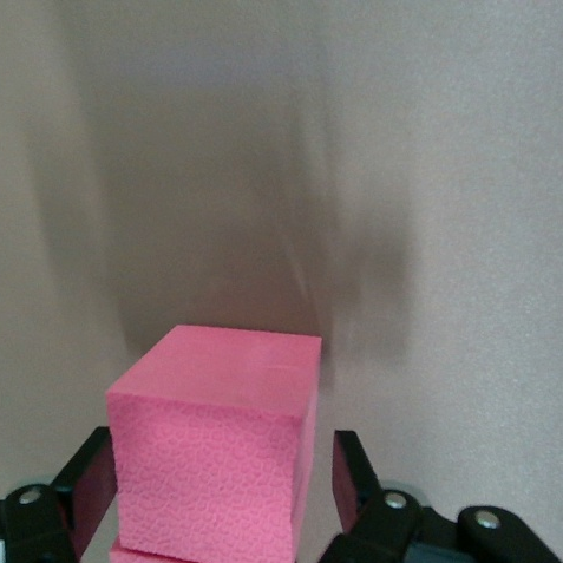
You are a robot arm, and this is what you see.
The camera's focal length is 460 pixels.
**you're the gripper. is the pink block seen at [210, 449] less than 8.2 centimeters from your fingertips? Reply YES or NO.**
YES

